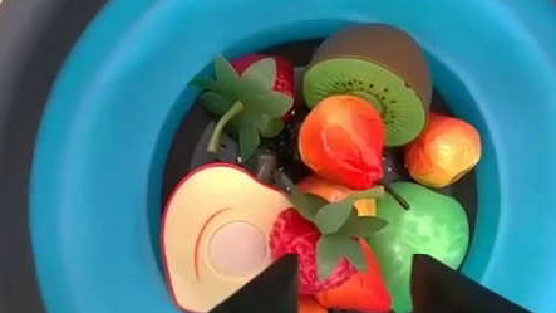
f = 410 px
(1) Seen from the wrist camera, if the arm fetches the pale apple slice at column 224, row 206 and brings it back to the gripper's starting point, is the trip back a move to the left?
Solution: no
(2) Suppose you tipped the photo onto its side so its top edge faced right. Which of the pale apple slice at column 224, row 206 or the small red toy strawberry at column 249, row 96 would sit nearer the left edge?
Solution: the pale apple slice
